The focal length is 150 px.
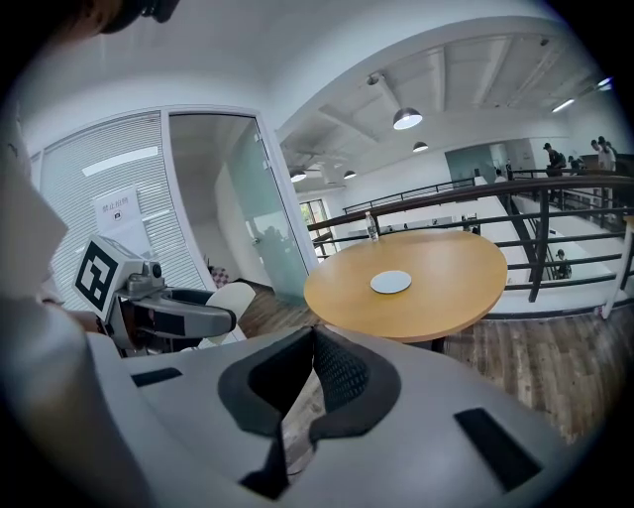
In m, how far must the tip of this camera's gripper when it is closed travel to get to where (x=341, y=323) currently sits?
0.366

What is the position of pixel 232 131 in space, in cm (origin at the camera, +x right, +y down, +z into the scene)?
(-118.6, -166.0, 162.0)

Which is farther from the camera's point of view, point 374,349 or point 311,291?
point 311,291

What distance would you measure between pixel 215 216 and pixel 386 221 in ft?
21.240

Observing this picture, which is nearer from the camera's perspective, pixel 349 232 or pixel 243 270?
pixel 243 270

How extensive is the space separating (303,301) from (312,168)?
3.905 m

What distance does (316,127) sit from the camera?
3532mm

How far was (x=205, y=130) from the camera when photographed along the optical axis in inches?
75.42

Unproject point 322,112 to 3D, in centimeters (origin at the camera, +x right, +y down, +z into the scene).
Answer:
(15.0, -330.8, 287.9)

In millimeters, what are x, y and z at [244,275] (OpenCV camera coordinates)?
(-1847, 677, 3581)

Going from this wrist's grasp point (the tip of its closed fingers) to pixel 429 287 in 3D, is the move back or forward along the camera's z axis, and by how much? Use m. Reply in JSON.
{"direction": "forward", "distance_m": 0.308}

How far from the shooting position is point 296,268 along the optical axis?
171.8 centimetres

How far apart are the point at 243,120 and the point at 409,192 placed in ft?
21.446

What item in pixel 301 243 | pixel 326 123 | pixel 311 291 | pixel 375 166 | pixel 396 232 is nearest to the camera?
pixel 311 291

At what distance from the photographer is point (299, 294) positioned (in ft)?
6.131

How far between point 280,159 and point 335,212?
5991 millimetres

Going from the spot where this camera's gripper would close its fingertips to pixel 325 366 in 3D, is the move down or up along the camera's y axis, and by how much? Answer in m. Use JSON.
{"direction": "down", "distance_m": 0.026}

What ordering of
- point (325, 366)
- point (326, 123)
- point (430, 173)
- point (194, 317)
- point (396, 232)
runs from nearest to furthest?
1. point (325, 366)
2. point (194, 317)
3. point (396, 232)
4. point (326, 123)
5. point (430, 173)

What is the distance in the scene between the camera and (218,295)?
0.489 ft

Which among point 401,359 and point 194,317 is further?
point 194,317

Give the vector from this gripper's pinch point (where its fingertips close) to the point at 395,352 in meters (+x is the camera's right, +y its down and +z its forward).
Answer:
(0.045, -0.003, -0.048)

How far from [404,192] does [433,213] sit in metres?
1.497

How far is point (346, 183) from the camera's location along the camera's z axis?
723.5cm

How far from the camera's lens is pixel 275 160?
1391mm

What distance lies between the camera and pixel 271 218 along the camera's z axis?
167.6 cm

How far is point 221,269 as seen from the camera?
235.0 centimetres

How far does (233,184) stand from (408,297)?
2491 millimetres
